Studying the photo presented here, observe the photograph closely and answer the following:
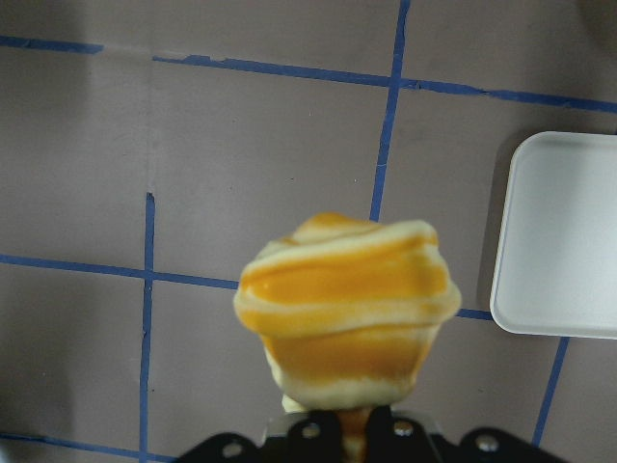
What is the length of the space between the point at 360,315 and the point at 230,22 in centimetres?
41.2

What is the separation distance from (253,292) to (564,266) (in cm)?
46.5

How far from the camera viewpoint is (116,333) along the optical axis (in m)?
0.53

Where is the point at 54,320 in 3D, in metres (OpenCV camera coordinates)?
(-0.312, 0.111, 0.533)

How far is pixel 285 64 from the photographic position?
456 millimetres

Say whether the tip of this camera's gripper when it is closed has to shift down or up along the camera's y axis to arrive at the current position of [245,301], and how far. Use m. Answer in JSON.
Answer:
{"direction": "up", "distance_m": 0.038}

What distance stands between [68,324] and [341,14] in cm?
46.8

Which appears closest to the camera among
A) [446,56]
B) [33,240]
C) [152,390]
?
[446,56]

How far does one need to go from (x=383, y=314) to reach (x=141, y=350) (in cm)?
49.3

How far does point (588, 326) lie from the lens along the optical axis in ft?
1.66

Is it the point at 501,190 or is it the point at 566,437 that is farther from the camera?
the point at 566,437

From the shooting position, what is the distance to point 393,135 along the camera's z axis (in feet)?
1.53

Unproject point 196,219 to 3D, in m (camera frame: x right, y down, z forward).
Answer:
(-0.132, -0.010, 0.497)

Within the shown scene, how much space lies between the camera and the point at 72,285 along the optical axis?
1.711 ft

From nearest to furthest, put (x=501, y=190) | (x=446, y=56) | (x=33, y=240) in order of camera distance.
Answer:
(x=446, y=56)
(x=501, y=190)
(x=33, y=240)

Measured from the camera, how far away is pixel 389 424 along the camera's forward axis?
115mm

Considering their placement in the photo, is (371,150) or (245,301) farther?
(371,150)

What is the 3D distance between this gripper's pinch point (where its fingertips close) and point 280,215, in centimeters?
34.5

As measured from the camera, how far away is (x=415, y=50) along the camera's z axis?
0.45 m

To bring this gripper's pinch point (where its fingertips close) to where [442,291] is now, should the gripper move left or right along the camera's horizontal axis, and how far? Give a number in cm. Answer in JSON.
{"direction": "right", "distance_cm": 2.3}

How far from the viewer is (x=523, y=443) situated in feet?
0.35

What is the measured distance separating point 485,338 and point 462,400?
0.09m

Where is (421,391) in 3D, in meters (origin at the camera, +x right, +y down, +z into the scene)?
(0.129, 0.195, 0.535)

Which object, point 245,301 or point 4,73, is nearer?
point 245,301

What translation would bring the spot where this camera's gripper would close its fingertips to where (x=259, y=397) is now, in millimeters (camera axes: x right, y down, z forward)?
(-78, 148, 386)

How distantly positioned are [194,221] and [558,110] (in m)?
0.40

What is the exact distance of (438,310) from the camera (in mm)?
117
